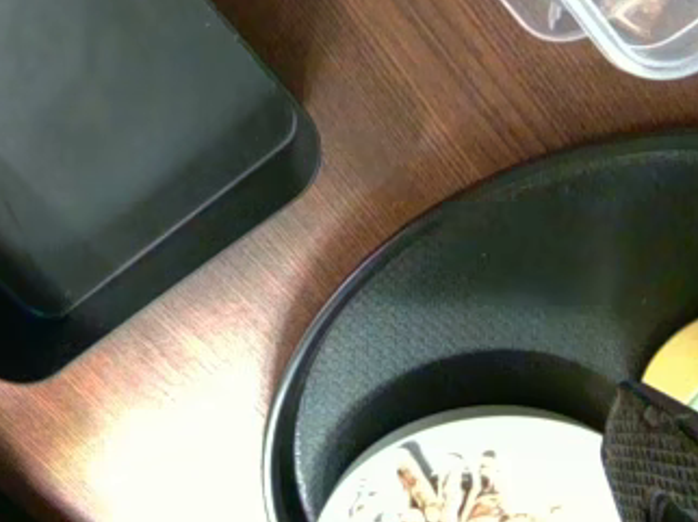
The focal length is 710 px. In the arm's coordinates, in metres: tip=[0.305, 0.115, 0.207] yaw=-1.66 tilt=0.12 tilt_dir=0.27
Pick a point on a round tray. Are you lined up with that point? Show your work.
Round tray: at (516, 304)
Going straight down, the gripper lands at: (291, 82)
Gap right in the picture ~ 0.108 m
Gap up in the picture ~ -0.104 m
Picture right, in the arm's axes = (cos(yaw), sin(yaw)) = (cos(-1.66), sin(-1.66)) = (-0.089, -0.996)
Picture up, in the arm's axes = (-sin(yaw), cos(yaw)) = (0.996, -0.089)
Move = gap right * picture right + gap up * picture up = 0.108 * (-0.089, -0.996) + (-0.104) * (0.996, -0.089) = (-0.113, -0.098) m
Target = tip + move = (0.305, 0.115) + (-0.113, -0.098) = (0.192, 0.017) m
Distance to move = sqrt((-0.113)**2 + (-0.098)**2) = 0.150 m
Lined up (within 0.02 m)? 0.150 >= 0.02, so no
